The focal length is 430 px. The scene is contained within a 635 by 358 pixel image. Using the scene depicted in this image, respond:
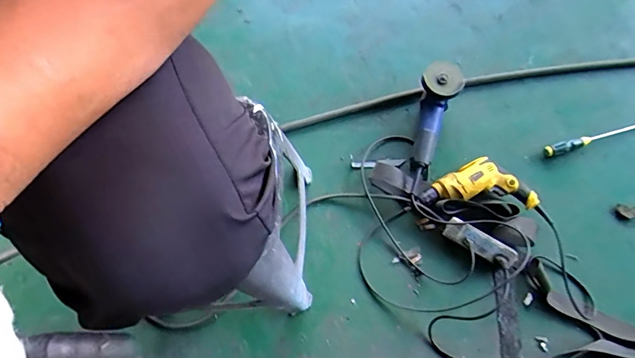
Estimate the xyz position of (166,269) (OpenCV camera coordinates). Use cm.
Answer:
(-7.8, 4.7, 22.1)

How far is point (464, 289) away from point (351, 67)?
656mm

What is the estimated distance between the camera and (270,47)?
4.215 ft

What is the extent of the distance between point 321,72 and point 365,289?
61.1 cm

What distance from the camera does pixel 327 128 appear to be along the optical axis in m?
1.190

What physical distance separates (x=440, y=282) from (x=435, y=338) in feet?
0.417

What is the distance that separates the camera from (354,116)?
3.874 feet

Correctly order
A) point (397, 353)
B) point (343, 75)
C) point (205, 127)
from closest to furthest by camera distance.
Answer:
point (205, 127) < point (397, 353) < point (343, 75)

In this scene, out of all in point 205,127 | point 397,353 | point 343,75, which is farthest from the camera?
point 343,75

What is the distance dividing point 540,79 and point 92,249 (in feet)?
4.285

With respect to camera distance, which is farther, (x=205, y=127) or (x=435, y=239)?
(x=435, y=239)

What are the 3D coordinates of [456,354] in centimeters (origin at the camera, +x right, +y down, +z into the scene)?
(31.7, 40.0, 97.5)

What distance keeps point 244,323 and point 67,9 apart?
908 mm

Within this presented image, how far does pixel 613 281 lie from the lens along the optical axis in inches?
41.21

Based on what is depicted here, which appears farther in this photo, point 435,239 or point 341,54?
point 341,54

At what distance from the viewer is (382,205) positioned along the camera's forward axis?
108.0 centimetres

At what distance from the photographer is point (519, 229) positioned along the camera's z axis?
101.3 centimetres

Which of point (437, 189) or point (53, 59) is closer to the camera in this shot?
point (53, 59)

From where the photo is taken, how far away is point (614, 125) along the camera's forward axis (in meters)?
1.185

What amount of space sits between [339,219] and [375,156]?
0.195 m

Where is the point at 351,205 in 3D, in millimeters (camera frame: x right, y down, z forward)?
(87, 67, 1083)

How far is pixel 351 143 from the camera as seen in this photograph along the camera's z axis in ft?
3.824

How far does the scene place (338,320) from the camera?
1.008 m
